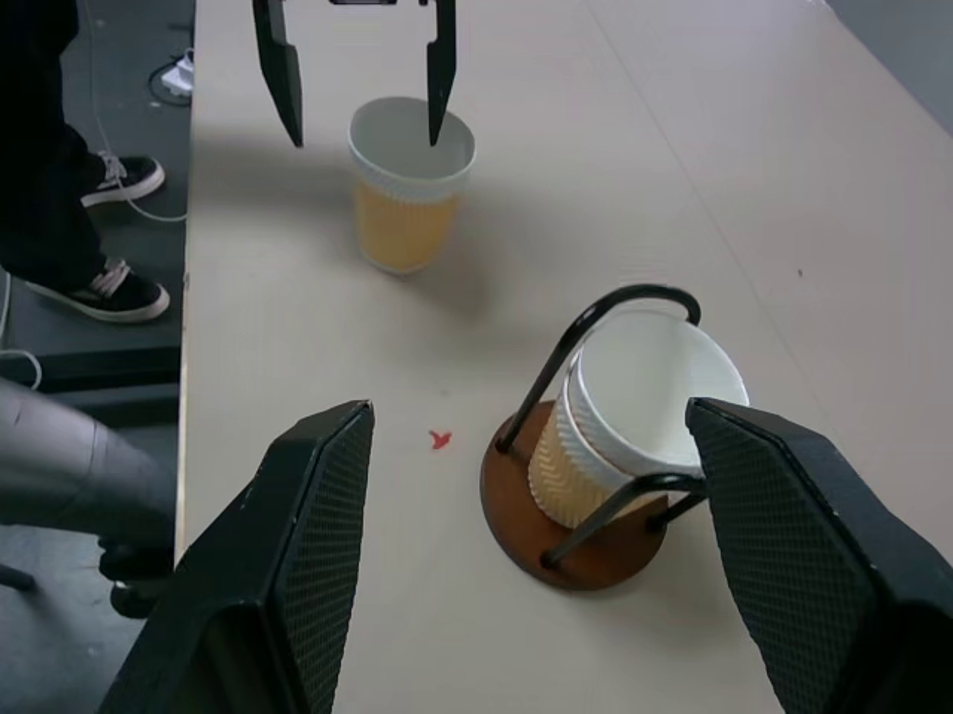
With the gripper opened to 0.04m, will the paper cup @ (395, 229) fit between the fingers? No
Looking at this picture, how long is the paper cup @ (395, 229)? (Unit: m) 0.101
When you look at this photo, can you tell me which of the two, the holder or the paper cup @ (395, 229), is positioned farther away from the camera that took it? paper cup
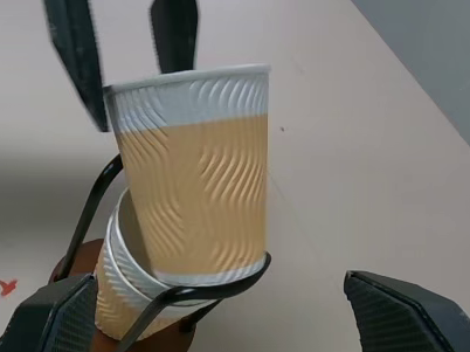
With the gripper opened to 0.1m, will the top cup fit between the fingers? Yes
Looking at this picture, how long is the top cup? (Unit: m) 0.090
